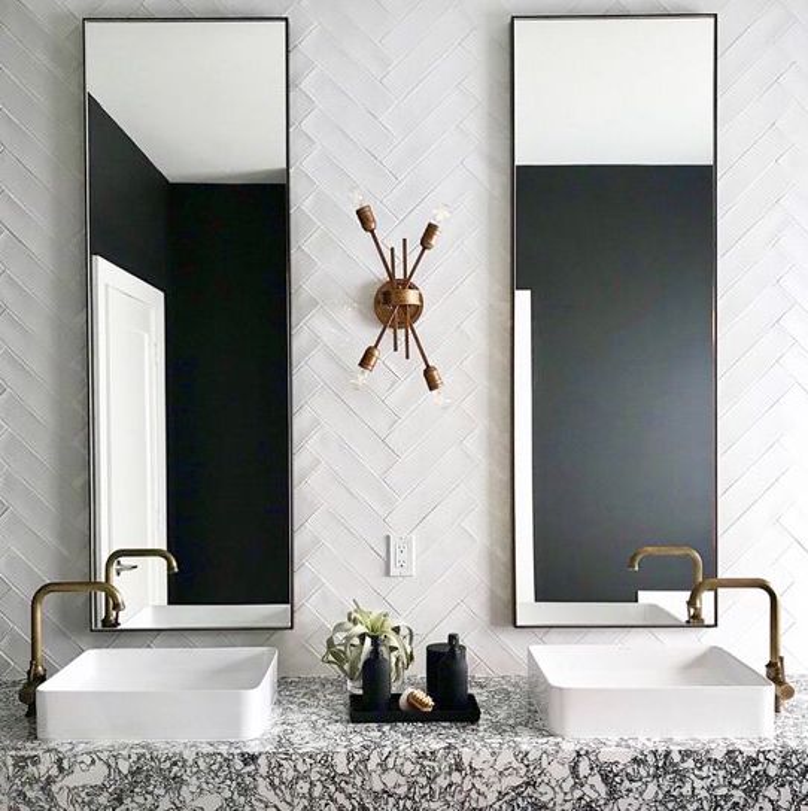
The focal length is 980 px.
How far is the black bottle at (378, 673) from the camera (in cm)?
199.8
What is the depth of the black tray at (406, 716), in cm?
197.0
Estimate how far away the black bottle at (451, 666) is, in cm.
200.8
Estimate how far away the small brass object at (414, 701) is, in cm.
197.9
